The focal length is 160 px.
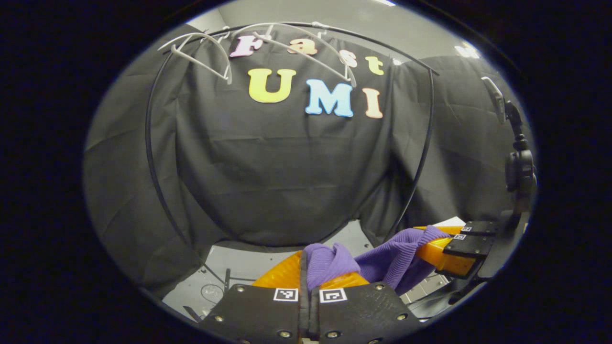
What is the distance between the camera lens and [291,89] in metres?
0.869

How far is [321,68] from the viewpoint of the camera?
0.866 m

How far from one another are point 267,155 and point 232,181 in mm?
294

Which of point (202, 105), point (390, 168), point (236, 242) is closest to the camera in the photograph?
point (202, 105)

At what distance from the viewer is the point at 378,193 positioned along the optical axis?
1319 mm

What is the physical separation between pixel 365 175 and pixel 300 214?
2.142 feet

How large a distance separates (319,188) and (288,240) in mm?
521

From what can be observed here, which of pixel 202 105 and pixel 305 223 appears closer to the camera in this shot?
pixel 202 105

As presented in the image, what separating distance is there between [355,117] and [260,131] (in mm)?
670

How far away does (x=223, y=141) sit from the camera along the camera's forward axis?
0.805 m

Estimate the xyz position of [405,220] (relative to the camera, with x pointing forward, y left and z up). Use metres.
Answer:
(1.008, -0.812, -0.425)

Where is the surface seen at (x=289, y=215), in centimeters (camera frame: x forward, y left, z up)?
(104.8, 12.0, -33.2)

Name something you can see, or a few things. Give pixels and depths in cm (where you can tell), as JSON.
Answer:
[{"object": "grey floor", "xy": [239, 267], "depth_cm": 79.9}, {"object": "purple ribbed garment", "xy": [382, 261]}]

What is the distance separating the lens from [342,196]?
1.175 meters

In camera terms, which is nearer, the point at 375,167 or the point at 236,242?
the point at 236,242

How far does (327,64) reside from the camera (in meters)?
0.857

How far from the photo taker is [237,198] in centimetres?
92.4

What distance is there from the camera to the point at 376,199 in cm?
133.1
